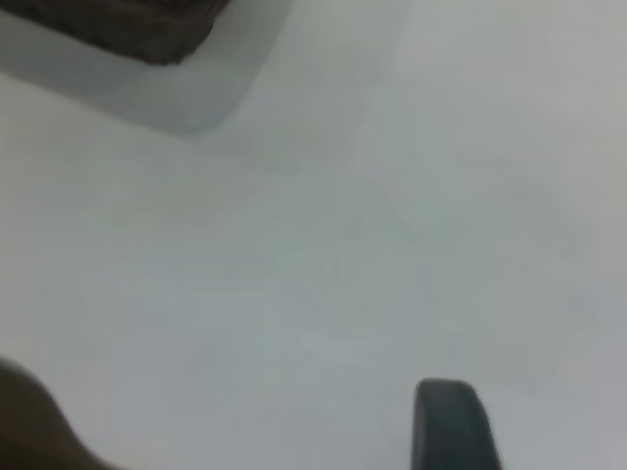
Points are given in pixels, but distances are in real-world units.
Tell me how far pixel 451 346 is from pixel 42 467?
95.4 cm

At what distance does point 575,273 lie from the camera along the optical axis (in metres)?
0.47

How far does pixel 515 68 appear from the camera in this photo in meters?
0.52

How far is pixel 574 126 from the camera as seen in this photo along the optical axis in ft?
1.66

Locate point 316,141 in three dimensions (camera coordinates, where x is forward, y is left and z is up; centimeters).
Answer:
(48.7, -0.2, 5.1)

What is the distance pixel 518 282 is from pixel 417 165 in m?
0.08

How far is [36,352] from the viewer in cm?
42.5

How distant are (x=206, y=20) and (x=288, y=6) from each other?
128mm

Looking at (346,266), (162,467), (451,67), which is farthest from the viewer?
(451,67)

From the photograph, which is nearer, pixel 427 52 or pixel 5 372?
pixel 5 372

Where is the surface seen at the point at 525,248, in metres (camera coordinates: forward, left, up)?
(0.473, -0.109, -0.007)

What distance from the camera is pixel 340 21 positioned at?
522 mm

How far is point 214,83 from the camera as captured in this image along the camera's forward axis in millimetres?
496

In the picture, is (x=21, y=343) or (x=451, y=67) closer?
(x=21, y=343)

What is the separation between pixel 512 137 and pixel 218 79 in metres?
0.17

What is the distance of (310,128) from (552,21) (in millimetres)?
162

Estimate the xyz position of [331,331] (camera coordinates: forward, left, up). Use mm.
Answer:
(443, -9, -47)

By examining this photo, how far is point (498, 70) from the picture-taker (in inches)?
20.38

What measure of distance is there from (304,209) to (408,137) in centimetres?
7.3

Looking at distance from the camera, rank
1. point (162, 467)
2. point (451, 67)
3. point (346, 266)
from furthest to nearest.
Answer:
point (451, 67), point (346, 266), point (162, 467)

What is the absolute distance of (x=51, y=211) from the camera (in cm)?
45.5

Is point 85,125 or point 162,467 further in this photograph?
point 85,125

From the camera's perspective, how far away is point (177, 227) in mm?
458
